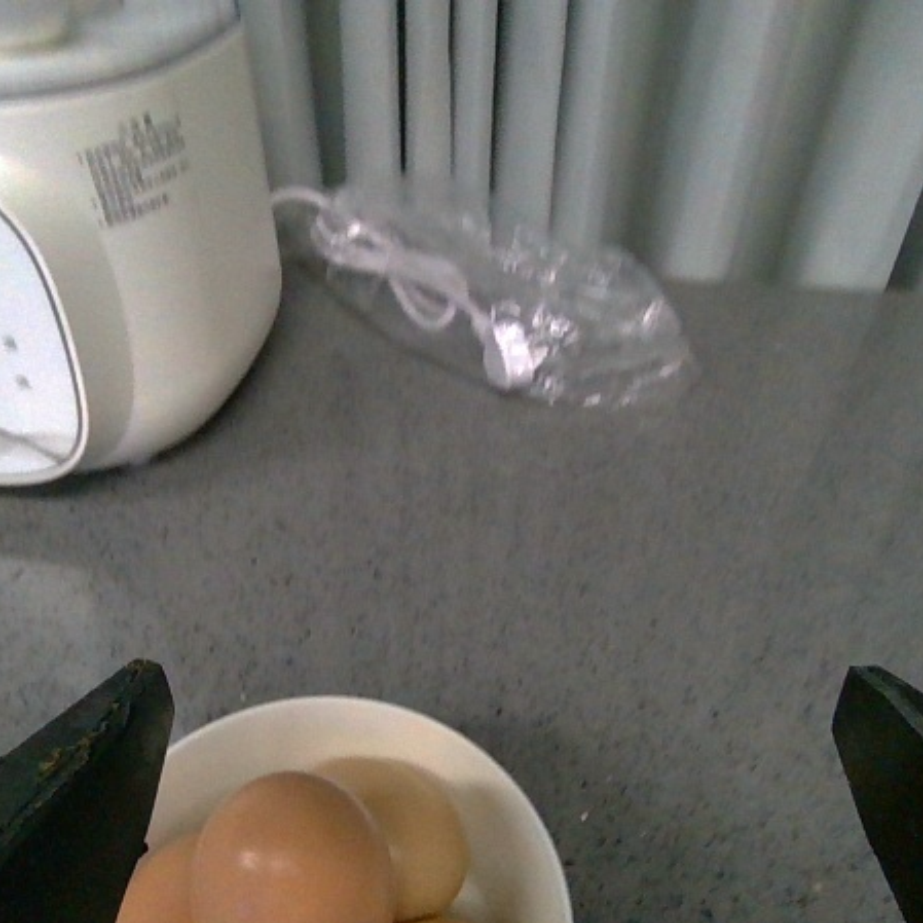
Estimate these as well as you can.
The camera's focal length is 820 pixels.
Prompt: need to line up on the white bowl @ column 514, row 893, how much each way
Use mm. Number only. Use signs: + is left and down.
Response: (-15, 113)

Prompt: Along the approach direction, how far is the white bowl past the fingertips in mm? Number only.
Response: 49

Prompt: I need the approach-axis distance from the fingertips to the white rice cooker. Use mm. Number only.
Response: 204

Prompt: As viewed from the wrist camera, by how much is the brown egg @ column 290, row 858 above or below the gripper's line in mm? Number only. Use signs: + is down.
Response: 65

Prompt: teleop check: sideways distance from claw to the white rice cooker in mm? Number only. Count left as positive.
Response: 145

Prompt: Where along the depth axis is the brown egg @ column 290, row 858, counting from the camera in mm? Number only.
Response: 154

Prompt: What is the up/down distance the TCP must travel in the tool frame to align with the white rice cooker in mm? Number only. Positive means down.
Response: -4

